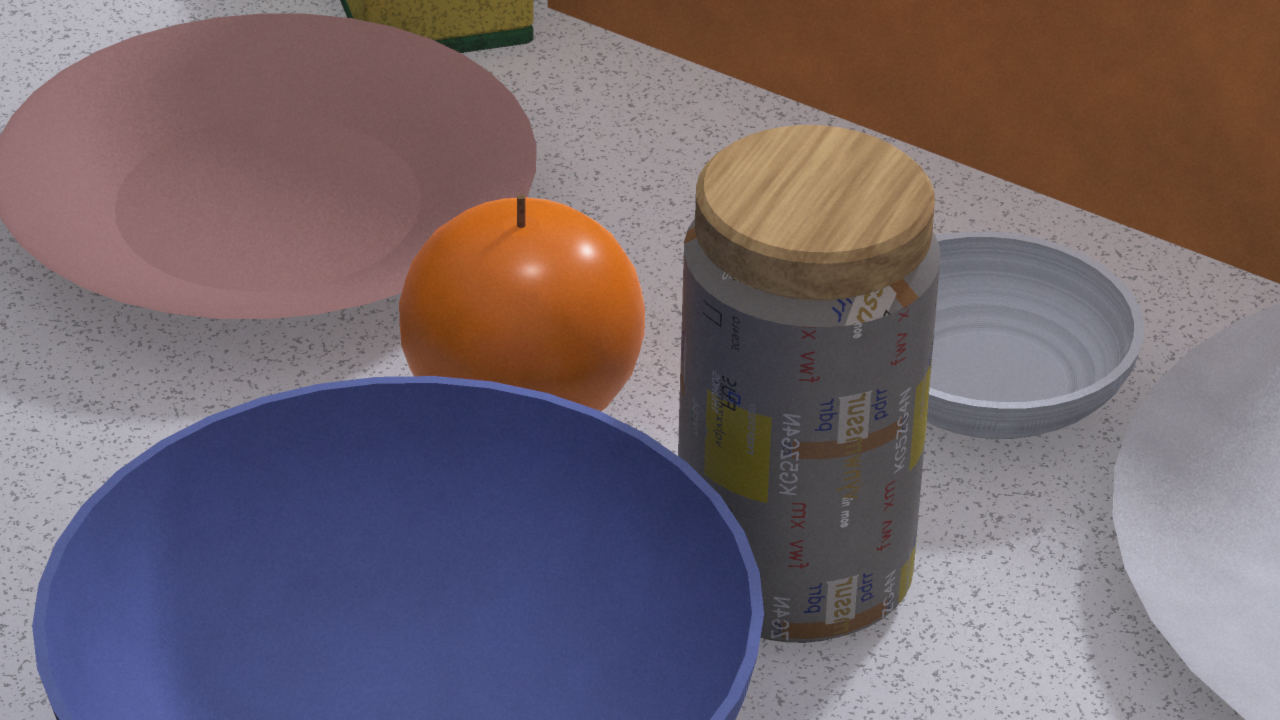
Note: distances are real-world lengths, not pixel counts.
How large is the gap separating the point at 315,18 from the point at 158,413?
0.193 meters

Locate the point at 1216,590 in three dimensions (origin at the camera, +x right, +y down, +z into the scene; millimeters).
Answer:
(159, 64, 929)

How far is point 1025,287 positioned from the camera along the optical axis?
1.037m

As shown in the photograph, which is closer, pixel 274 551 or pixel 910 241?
pixel 910 241

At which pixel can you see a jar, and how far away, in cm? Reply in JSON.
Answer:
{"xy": [812, 366], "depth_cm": 86.1}

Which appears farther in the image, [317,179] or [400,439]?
[317,179]

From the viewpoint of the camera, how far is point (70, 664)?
2.775ft

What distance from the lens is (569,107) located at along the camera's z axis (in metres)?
1.138

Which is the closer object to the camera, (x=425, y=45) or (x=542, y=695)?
(x=542, y=695)

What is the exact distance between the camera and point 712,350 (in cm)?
87.3

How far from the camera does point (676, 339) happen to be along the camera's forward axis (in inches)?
40.80

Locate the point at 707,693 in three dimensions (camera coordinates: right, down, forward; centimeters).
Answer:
(1.7, 8.5, 85.9)

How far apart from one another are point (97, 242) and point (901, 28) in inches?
10.61

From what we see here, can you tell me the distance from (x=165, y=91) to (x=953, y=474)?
0.310 m

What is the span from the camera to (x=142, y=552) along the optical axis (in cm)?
88.5

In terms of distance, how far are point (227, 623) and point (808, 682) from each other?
0.518ft

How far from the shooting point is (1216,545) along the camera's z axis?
946 mm

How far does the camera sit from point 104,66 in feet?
3.668
